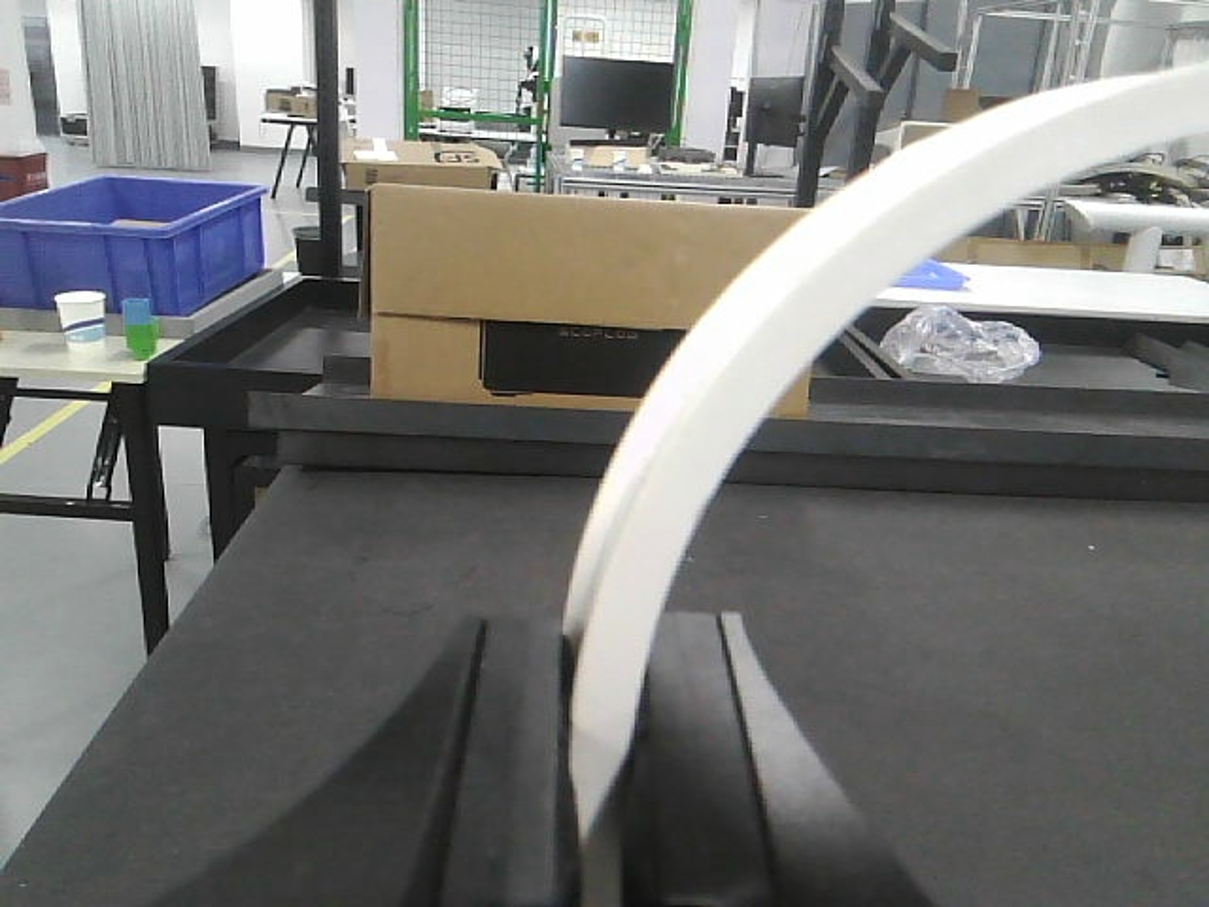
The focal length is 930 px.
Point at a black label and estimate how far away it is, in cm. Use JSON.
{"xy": [605, 356], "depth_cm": 98.3}
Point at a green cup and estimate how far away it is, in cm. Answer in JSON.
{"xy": [138, 331], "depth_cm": 135.9}
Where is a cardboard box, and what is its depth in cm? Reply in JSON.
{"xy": [548, 256], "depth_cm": 94.8}
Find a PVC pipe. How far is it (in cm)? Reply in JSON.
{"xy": [660, 471], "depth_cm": 9.1}
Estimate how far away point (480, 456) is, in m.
0.989
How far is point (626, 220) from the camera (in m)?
0.944
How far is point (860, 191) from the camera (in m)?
0.098
